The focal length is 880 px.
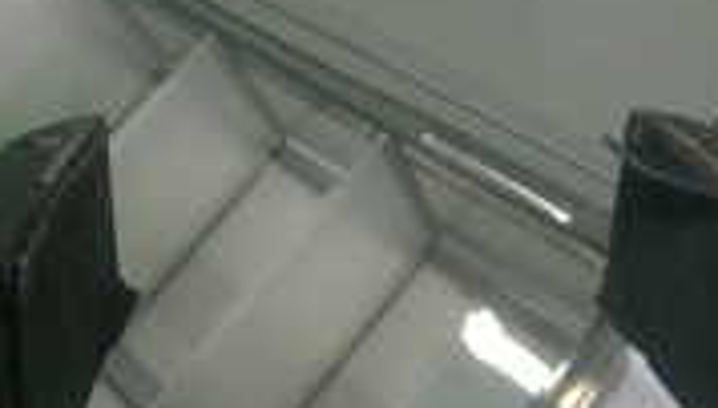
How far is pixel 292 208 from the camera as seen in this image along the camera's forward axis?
20.5cm

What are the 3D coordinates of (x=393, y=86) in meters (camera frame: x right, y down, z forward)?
(0.008, -0.028, 0.210)

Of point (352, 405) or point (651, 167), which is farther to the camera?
point (352, 405)

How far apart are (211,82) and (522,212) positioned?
74 mm

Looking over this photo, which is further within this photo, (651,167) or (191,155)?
(191,155)

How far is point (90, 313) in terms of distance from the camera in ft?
0.299

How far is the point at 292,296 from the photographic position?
15.9cm

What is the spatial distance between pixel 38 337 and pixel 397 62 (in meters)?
0.152

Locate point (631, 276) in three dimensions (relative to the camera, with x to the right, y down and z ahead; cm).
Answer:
(3.1, 0.8, 10.3)

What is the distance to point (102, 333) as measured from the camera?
0.096 m

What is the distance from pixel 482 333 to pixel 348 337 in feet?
0.088

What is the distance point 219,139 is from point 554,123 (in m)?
0.074

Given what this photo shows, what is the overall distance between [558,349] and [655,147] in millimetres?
80

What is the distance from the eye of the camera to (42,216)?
0.078m

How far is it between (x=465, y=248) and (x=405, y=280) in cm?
1.4

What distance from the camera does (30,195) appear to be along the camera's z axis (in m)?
0.081

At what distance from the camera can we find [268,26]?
0.234m

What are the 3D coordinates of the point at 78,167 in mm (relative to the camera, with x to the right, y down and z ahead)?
(-29, -4, 88)

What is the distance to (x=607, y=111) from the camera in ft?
0.626

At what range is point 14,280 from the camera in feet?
0.232
